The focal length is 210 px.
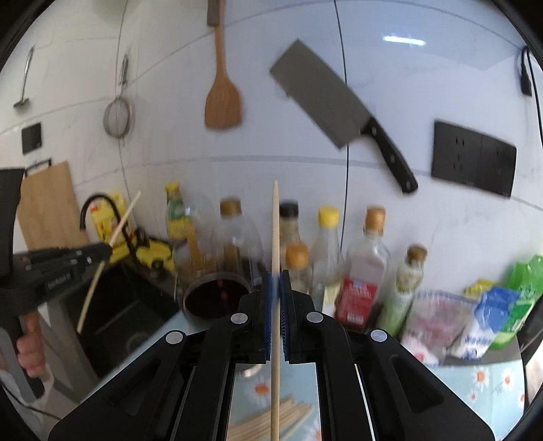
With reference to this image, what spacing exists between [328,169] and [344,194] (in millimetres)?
47

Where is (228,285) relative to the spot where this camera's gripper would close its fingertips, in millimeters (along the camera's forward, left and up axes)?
(189, 69, -58)

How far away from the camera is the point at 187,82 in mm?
365

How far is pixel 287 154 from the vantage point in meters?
0.342

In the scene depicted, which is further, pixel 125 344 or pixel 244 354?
pixel 125 344

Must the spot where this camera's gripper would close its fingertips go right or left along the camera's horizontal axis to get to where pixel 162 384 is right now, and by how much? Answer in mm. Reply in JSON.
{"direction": "left", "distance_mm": 33}

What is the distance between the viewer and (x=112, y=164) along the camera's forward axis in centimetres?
60.9

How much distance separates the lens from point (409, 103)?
213 millimetres

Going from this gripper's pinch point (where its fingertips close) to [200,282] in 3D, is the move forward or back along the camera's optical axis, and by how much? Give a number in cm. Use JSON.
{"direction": "forward", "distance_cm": 17.1}

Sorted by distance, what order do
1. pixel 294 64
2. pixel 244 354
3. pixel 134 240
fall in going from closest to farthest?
pixel 244 354, pixel 294 64, pixel 134 240

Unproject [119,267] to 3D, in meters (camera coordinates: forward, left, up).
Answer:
(0.617, 0.564, -0.155)

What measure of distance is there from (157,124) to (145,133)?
0.076 meters

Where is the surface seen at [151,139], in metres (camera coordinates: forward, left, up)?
(0.497, 0.344, 0.247)

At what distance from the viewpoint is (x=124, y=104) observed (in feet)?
1.506

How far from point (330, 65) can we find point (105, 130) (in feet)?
2.312

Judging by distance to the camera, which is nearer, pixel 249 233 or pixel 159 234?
pixel 249 233

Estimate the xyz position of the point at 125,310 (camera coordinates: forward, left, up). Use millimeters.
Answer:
(631, 575, -336)

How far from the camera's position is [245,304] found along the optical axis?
3.65 inches

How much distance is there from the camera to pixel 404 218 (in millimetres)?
288

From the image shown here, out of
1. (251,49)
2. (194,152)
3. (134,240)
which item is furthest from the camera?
(134,240)

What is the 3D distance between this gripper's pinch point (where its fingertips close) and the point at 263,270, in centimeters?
25.9

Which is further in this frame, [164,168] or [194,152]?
[164,168]

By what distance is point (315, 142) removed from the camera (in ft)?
1.021

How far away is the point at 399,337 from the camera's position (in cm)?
30.1

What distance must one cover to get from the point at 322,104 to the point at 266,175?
16.4cm

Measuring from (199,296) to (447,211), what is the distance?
1.361 ft

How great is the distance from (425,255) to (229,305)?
0.321m
